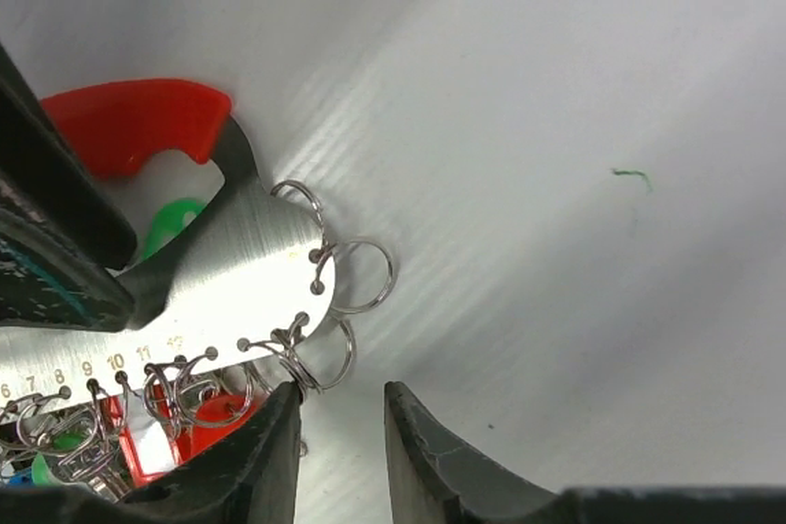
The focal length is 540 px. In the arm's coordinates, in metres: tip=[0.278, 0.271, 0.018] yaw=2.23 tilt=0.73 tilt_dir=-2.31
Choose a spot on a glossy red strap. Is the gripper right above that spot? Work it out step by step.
Glossy red strap: at (117, 124)
Spot straight below the gripper: (348, 382)
Gap right in the image ≈ -0.066 m
Gap up in the image ≈ 0.074 m
Image right, in the arm's axes = (cos(yaw), sin(yaw)) = (cos(2.23), sin(2.23)) = (-0.612, 0.790)
Image up, in the arm's axes = (-sin(yaw), cos(yaw)) = (-0.790, -0.612)
Move = gap right × image right + gap up × image up = -0.066 × (-0.612, 0.790) + 0.074 × (-0.790, -0.612) = (-0.018, -0.097) m
New position = tip + move = (0.278, 0.271) + (-0.018, -0.097) = (0.260, 0.174) m
Length of the move = √((-0.018)² + (-0.097)²) = 0.099 m
Lined up (within 0.02 m)? 0.099 ≥ 0.02, so no
